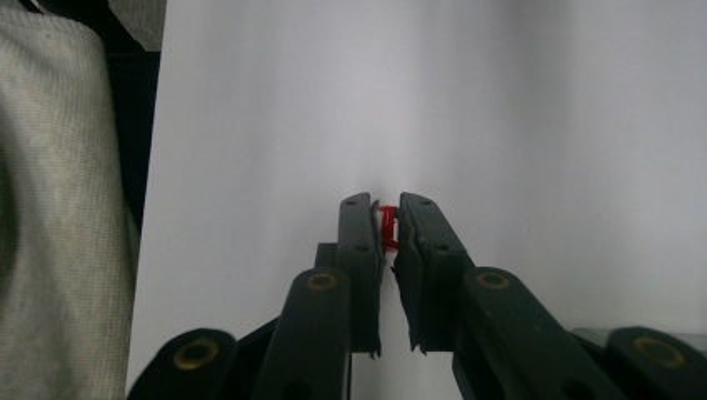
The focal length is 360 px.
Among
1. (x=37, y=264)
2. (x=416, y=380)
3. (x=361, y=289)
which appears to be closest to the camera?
(x=361, y=289)

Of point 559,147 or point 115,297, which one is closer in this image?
point 559,147

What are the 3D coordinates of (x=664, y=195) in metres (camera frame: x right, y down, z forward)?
(0.104, -0.001, 0.120)

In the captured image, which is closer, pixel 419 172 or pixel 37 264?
pixel 419 172

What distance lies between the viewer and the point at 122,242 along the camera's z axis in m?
0.171

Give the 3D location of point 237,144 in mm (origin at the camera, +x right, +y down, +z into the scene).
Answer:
(-39, -19, 123)

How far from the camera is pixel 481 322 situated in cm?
6.1

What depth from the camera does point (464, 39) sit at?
124 millimetres

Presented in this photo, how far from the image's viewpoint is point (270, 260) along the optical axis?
0.121 meters

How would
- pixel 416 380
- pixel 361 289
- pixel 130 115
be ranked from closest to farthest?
1. pixel 361 289
2. pixel 416 380
3. pixel 130 115

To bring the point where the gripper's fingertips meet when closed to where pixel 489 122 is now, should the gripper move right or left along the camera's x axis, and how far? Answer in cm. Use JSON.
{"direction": "right", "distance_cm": 3.7}

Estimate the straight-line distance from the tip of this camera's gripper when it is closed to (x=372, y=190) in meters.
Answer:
0.013

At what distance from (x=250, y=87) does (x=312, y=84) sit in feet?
0.070

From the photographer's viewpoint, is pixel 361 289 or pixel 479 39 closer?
pixel 361 289

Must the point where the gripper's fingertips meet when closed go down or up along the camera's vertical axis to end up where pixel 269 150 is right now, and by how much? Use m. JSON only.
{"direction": "up", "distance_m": 0.023}

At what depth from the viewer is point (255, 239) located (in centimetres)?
12.1

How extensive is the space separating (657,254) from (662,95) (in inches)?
2.10

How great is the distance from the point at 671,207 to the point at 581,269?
0.120 ft

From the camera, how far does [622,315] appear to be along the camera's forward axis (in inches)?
4.62

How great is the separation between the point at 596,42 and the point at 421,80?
6.2 cm

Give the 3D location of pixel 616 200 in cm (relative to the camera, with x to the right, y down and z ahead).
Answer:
(8.8, 0.0, 12.0)

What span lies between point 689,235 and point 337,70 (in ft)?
0.423

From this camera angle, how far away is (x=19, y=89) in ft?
0.535

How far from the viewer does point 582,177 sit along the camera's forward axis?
4.74 inches

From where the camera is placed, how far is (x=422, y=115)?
0.123m

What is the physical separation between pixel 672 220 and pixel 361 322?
0.377ft

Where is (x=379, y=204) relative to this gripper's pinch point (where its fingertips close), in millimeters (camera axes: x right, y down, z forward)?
(0, -5, 5)
